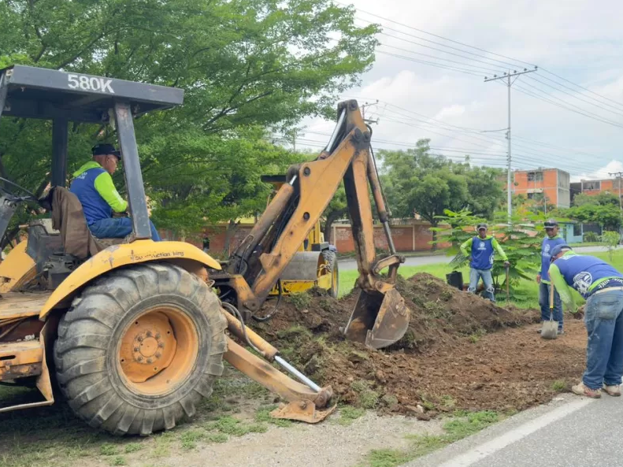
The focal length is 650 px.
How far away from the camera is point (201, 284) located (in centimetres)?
558

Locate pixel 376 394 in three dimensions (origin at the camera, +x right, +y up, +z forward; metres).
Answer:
(0.61, -1.51, 6.11)

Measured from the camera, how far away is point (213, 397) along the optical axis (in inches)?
249

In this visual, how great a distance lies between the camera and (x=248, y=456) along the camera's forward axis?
15.6ft

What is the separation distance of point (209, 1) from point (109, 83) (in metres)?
4.55

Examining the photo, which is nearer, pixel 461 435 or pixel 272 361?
pixel 461 435

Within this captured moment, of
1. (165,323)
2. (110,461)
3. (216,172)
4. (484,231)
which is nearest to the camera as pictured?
(110,461)

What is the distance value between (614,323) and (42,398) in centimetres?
569

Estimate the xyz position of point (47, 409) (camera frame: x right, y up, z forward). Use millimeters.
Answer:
(-2479, -1651, 6145)

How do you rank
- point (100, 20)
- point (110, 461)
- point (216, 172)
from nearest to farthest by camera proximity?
point (110, 461) → point (100, 20) → point (216, 172)

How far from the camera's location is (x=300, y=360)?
7105mm

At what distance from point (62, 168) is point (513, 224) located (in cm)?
1020

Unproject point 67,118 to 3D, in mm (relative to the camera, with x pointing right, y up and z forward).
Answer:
(-2410, 1135, 6456)

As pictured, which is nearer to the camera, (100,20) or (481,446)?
(481,446)

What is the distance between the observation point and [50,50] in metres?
8.13

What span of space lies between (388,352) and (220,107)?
470 cm

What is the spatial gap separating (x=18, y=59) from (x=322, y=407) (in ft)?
15.8

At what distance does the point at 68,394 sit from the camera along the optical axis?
16.0 ft

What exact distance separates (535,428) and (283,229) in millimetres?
3653

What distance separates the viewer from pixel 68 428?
552 cm

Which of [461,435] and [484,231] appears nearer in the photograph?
[461,435]

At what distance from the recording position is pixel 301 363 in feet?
23.2

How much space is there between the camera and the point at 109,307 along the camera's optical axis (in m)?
4.98
